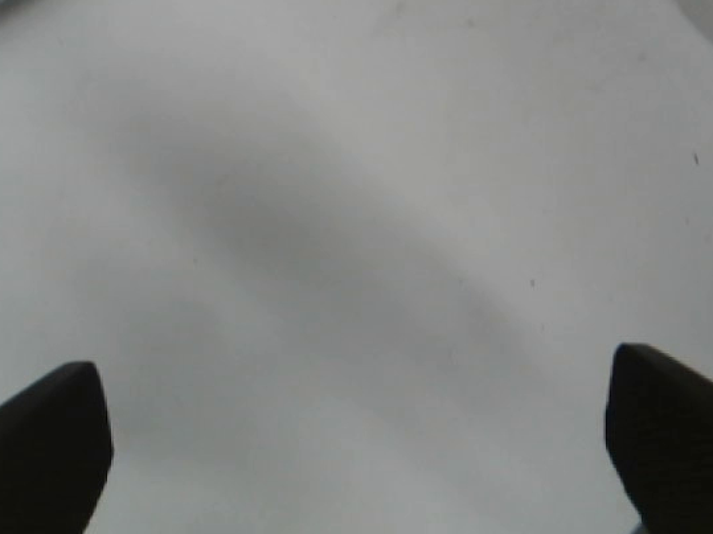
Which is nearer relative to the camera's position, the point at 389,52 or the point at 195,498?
the point at 195,498

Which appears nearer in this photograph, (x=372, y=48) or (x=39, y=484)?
(x=39, y=484)

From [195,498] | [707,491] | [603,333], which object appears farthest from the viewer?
[603,333]

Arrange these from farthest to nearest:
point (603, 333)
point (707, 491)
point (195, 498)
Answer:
point (603, 333), point (195, 498), point (707, 491)

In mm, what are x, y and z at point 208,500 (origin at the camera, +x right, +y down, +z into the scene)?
(-51, 81, 230)

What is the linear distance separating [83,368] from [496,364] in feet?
0.570

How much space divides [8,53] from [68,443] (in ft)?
0.664

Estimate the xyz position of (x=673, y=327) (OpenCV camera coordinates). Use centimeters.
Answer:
(12.8, 2.4, 26.6)

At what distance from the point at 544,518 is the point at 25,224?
219mm

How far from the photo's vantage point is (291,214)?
9.99 inches

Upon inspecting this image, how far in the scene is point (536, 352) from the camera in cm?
25.7

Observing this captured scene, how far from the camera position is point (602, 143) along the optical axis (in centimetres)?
27.6

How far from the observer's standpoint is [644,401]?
0.109 m

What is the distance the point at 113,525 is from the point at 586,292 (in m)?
0.195

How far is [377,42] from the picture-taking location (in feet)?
0.889

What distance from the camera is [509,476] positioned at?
0.247 metres

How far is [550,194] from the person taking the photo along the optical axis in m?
0.269

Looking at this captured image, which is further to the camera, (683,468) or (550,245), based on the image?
(550,245)

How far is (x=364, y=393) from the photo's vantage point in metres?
0.245

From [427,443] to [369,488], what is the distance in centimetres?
2.7

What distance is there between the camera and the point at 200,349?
23.9cm

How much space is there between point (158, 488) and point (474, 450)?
114 mm

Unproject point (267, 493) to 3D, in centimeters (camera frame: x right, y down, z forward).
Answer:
(-3.1, 8.0, 23.3)
